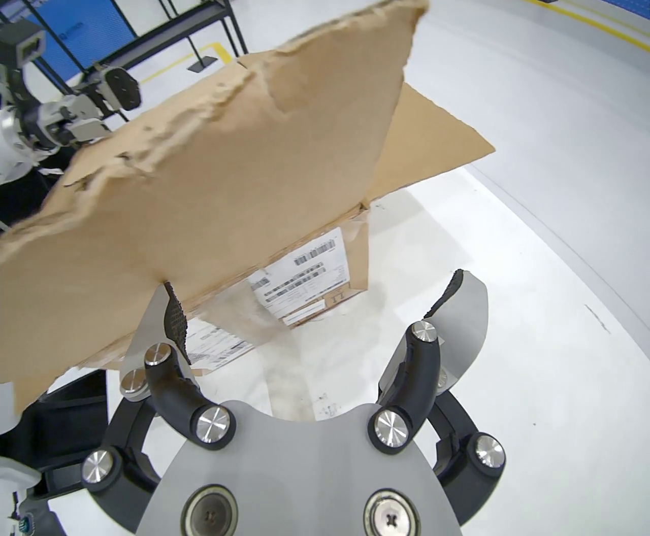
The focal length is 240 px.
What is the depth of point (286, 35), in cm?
218.7
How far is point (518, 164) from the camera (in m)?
1.049
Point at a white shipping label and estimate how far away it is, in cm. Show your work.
Location: (315, 268)
Edge pixels: (259, 300), (345, 252)
Span in the image = √((345 - 259)² + (300 - 252)²) = 98 px
True span ≈ 8.0 cm
Depth = focal length · true span / span in the image = 240 · 8.0 / 98 = 19.6 cm
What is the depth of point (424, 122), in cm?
18.6
